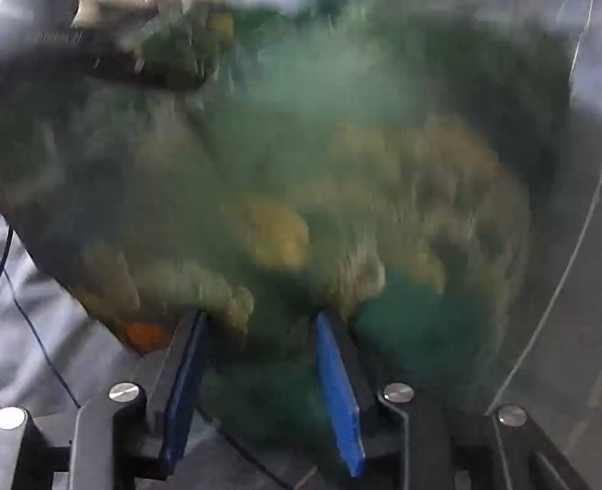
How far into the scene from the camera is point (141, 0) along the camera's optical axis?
0.49 m

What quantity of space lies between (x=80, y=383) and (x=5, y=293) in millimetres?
111

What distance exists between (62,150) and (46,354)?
11.4 centimetres

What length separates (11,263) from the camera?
0.23 metres

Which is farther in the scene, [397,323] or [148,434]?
[397,323]

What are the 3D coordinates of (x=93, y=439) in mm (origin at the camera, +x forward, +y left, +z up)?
(57, 37, -37)

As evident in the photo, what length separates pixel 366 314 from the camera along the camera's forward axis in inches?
4.53

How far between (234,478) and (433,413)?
0.10 metres

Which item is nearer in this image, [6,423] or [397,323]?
[6,423]

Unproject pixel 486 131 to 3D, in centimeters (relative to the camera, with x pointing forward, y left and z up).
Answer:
(13.0, -7.1, 4.1)

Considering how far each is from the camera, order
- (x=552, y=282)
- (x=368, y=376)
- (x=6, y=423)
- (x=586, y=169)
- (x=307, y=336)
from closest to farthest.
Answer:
(x=6, y=423), (x=368, y=376), (x=307, y=336), (x=552, y=282), (x=586, y=169)

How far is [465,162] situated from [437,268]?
40 millimetres

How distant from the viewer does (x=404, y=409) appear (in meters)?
0.07

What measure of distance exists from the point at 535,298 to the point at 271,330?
0.13 metres

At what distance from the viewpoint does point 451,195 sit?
0.400 feet

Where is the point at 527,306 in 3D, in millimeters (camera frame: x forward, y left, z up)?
(156, -105, -30)

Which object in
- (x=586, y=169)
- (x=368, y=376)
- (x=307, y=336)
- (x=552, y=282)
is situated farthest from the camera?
(x=586, y=169)

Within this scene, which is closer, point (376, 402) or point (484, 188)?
point (376, 402)

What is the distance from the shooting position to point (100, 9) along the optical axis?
0.50 metres

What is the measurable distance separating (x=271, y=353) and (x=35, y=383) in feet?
0.46

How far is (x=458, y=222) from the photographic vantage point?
12.0cm

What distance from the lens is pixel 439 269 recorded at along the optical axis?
0.12 metres

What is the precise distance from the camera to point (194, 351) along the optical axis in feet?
0.30
